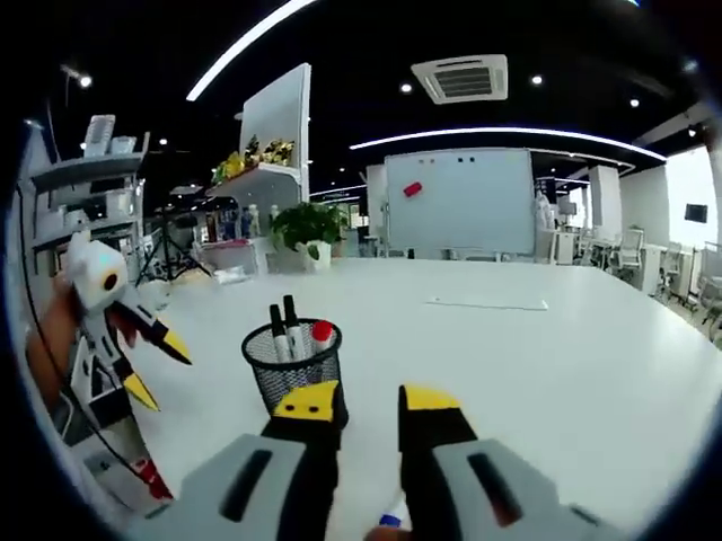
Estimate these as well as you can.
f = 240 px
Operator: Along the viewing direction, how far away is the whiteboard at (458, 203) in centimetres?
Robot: About 124.9 cm.
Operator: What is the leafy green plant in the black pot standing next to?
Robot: The plant's pot is white rather than black, and it stands beside the display shelf.
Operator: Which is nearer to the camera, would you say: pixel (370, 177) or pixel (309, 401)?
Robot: Pixel (309, 401).
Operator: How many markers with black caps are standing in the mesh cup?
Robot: There are two black-capped markers in the cup.
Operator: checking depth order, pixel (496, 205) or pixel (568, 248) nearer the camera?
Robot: Pixel (496, 205).
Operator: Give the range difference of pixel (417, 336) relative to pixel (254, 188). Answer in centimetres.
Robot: About -89.5 cm.
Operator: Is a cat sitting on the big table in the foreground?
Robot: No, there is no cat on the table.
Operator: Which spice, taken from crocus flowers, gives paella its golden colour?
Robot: Saffron
